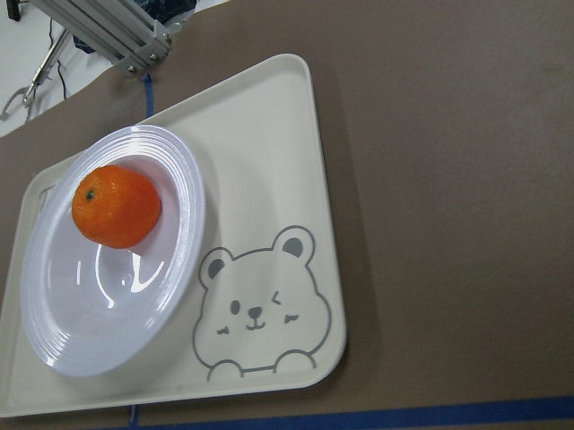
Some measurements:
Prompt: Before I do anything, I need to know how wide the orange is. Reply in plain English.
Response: Roughly 2.8 inches.

